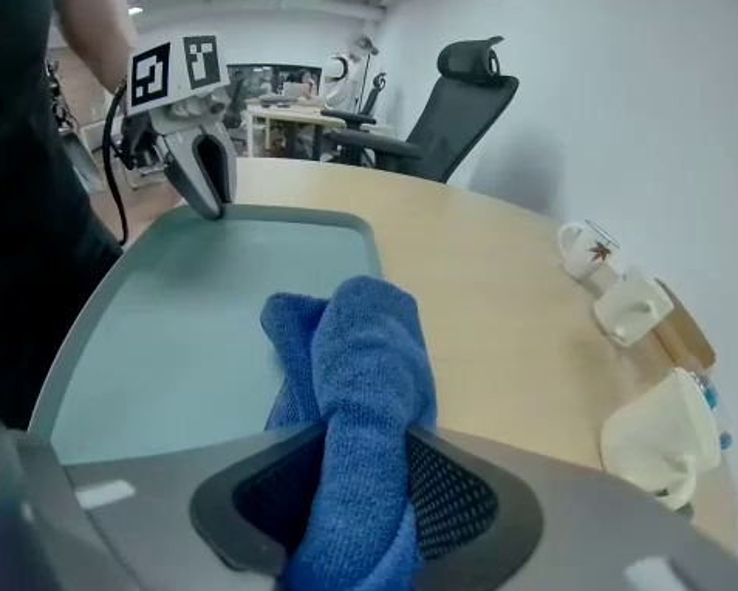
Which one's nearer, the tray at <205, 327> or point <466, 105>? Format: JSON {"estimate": "tray at <205, 327>"}
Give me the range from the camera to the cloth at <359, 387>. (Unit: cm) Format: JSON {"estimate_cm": 10.0}
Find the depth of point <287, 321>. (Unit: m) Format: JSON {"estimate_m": 0.132}
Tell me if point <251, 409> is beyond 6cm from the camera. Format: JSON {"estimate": true}
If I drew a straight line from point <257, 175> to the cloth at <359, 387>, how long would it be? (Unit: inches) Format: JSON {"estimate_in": 15.8}
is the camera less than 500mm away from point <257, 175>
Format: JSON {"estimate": true}
